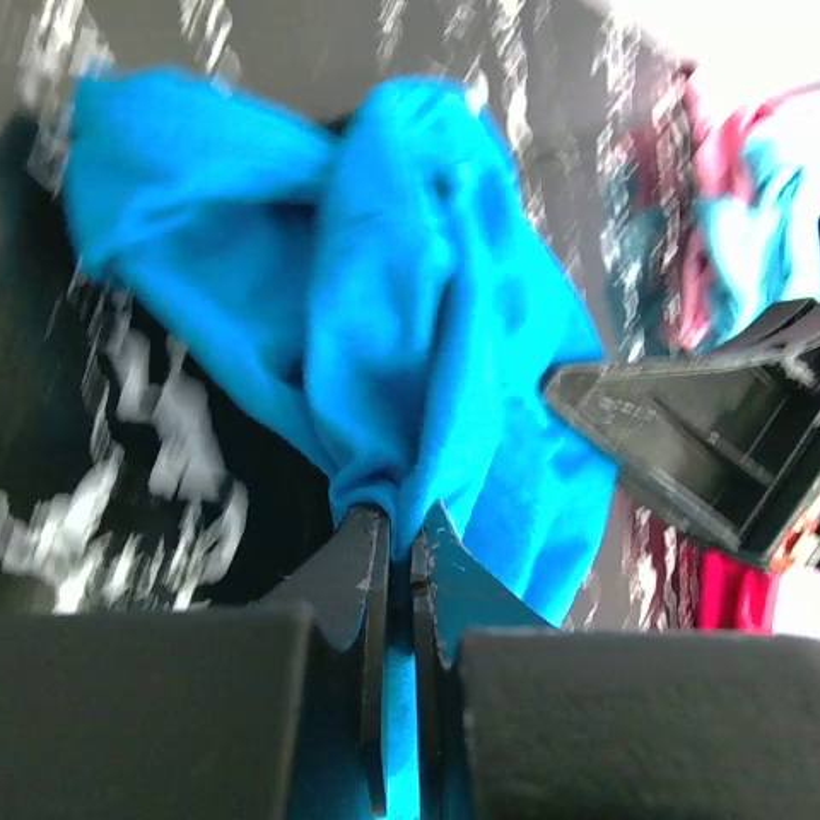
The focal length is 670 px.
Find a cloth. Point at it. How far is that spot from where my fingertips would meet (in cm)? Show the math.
Where the fingertips would meet: at (403, 502), depth ≈ 14.9 cm
Cloth: at (359, 281), depth ≈ 14.4 cm
Forward = object depth − fingertip depth = 14.4 − 14.9 = -0.5 cm
Right of the fingertips ≈ -1.0 cm
Down from the fingertips ≈ -4.9 cm
Total distance = √(forward² + right² + down²) = √((-0.5)² + (-1.0)² + (-4.9)²) = 5.0 cm
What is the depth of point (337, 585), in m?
0.086
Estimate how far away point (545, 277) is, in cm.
20.6
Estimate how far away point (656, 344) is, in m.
0.448
